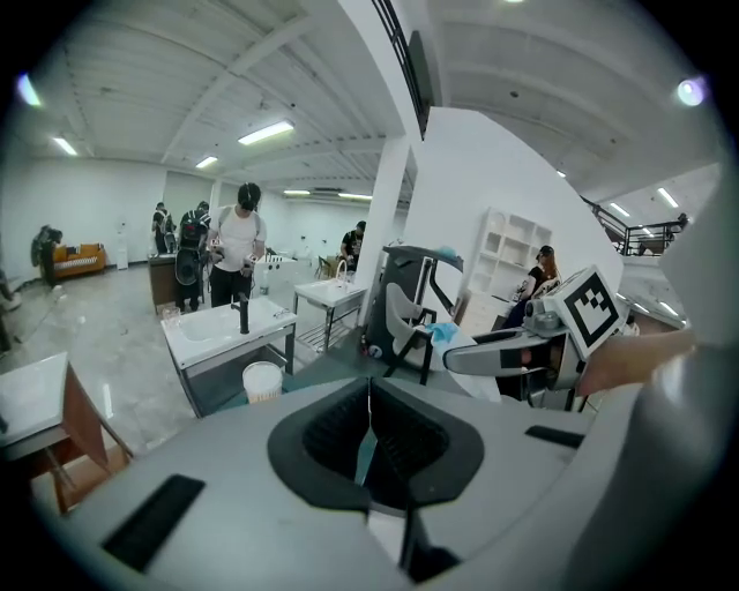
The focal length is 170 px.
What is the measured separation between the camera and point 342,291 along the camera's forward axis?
184.0 centimetres

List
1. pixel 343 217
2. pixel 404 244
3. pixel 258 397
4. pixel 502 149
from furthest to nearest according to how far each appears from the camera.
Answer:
pixel 343 217
pixel 502 149
pixel 404 244
pixel 258 397

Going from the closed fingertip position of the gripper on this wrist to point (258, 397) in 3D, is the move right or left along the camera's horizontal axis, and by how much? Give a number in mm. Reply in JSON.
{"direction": "left", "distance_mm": 164}

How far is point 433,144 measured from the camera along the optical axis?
95.14 inches

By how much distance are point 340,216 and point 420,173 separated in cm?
374.0

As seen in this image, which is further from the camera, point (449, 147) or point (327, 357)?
point (449, 147)

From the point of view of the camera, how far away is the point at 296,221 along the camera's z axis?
624.5 centimetres

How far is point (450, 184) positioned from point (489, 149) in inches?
39.56

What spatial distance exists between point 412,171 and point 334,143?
58.84 inches

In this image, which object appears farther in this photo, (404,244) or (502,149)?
(502,149)

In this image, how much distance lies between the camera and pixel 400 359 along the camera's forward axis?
40.44 inches

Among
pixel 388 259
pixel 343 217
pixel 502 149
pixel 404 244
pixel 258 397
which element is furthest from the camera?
pixel 343 217

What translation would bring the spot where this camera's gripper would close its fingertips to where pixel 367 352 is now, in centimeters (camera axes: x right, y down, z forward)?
(-3.5, 54.8, 153.9)

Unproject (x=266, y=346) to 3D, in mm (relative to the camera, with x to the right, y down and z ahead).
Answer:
(-819, 440, 1223)

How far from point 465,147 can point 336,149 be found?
223.3 centimetres

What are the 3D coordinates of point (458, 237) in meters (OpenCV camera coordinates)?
(1.427, -0.872, 2.587)

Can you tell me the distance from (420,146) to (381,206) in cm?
162.1

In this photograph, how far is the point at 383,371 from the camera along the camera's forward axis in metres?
1.514

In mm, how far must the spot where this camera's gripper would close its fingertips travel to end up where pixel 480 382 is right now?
131

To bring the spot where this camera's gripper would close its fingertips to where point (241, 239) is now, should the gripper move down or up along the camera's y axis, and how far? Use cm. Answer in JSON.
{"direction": "up", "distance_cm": 48.8}

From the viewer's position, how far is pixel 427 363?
0.972 m

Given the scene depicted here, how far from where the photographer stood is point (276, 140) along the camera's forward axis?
8.289 feet

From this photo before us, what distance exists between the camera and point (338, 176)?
4.356 meters

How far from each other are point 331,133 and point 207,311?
3115 mm

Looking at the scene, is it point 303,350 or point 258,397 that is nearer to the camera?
point 258,397

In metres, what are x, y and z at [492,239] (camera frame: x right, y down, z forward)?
(1.878, -0.796, 2.324)

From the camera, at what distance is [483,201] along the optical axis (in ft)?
7.749
